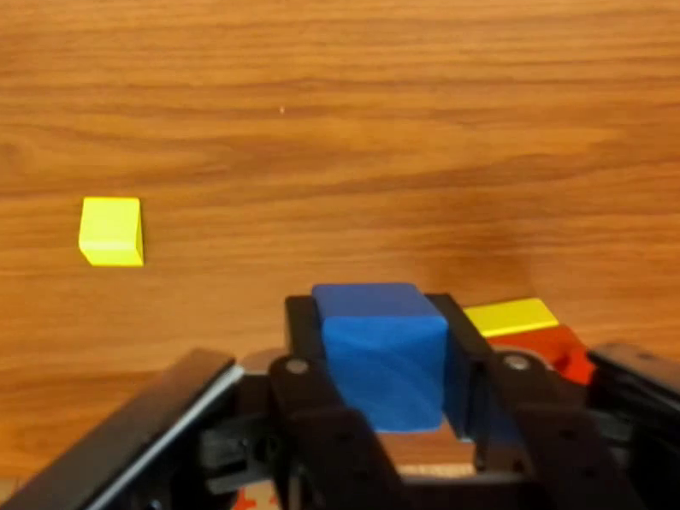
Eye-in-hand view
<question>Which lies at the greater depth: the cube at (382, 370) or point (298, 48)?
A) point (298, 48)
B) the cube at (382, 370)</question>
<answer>A</answer>
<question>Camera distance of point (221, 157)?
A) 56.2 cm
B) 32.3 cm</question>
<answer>B</answer>
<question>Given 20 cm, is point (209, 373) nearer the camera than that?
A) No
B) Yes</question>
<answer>B</answer>
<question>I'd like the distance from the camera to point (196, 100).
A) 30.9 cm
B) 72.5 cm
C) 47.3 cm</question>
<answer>A</answer>
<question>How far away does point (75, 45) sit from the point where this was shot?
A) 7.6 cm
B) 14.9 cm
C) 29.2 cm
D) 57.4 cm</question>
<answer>C</answer>
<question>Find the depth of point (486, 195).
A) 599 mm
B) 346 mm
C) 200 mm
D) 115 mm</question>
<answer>B</answer>
